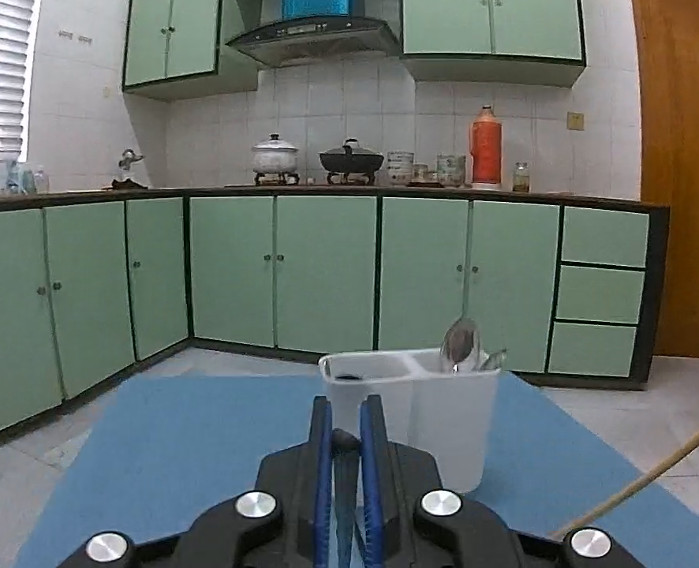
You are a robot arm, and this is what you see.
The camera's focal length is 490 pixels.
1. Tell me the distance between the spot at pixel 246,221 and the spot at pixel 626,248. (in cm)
159.6 cm
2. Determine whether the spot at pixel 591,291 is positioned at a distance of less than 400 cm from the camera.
Yep
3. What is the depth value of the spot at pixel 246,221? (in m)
2.094 m
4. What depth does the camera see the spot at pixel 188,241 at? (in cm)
220.1 cm
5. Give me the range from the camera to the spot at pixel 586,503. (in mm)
367 mm
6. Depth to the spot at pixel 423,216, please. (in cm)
186.6 cm
